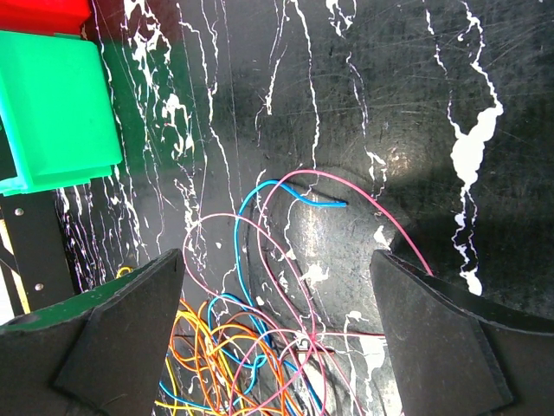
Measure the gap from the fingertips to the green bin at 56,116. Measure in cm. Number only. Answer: 22.3
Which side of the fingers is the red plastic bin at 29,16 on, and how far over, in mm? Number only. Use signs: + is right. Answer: -186
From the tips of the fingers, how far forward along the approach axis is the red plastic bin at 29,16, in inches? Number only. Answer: 7.6
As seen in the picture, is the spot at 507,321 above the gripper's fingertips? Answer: no
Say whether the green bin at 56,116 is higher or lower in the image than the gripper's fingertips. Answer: higher
